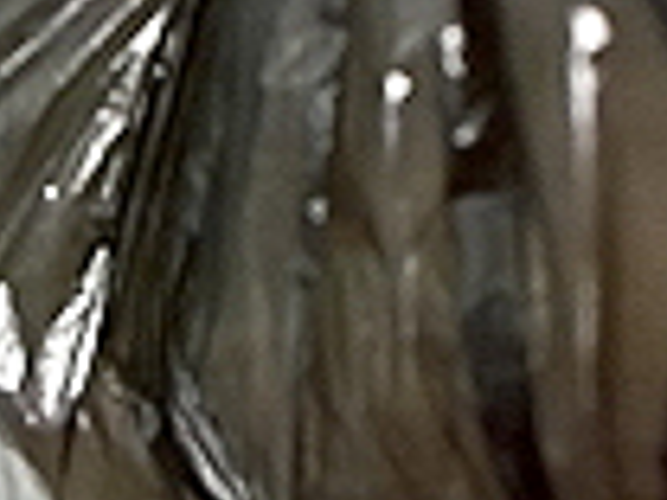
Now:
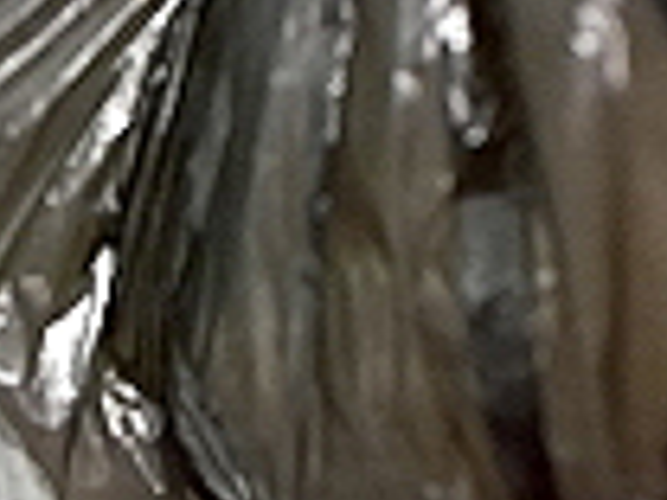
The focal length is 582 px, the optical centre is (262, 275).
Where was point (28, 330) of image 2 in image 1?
moved
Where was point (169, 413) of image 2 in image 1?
moved
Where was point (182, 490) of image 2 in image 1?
moved
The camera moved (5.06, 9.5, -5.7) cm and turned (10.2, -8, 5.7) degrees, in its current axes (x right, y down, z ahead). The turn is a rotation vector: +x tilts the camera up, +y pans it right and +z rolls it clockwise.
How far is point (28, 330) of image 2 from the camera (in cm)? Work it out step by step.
Same point in image 1: it moved, so can't triangulate
Depth by eye ≈ 13.7 cm
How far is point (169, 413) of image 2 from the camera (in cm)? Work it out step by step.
Same point in image 1: it moved, so can't triangulate
Depth by eye ≈ 13.6 cm
